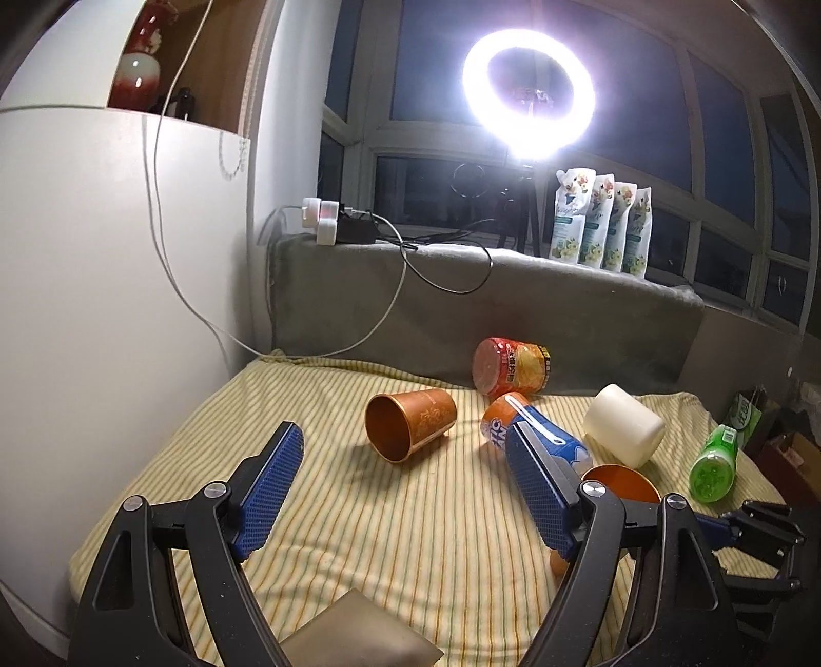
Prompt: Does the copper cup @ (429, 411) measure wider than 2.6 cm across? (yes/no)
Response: yes

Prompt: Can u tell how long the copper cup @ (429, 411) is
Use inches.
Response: approx. 3.9 in

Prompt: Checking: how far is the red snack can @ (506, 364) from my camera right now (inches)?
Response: approx. 16.1 in

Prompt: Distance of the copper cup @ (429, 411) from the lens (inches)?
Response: approx. 12.4 in

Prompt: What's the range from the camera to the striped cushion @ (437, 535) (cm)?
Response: approx. 22.8 cm

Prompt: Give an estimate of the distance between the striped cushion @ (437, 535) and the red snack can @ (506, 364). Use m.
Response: approx. 0.249 m

